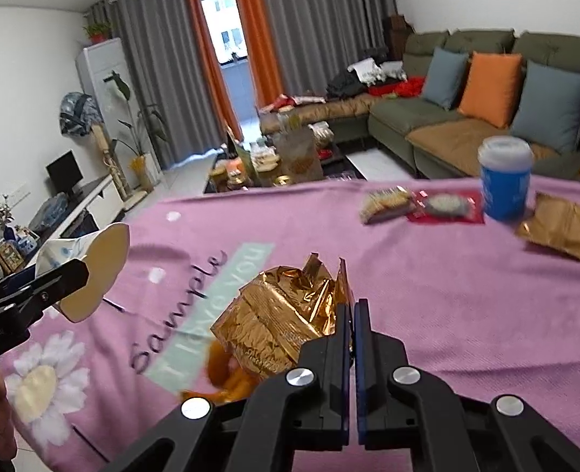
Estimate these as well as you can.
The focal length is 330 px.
Taking depth into account, what's the distance between point (326, 98) and point (126, 399) in feet? -> approx 9.3ft
please estimate depth for point (126, 399)
Report lengths in feet. -> Roughly 0.7ft.
What's the camera's distance to point (462, 252) in feet? -> Estimated at 0.9ft.
Is point (326, 98) nearer to the point the photo was taken from than point (225, 7)? True or false? -> true
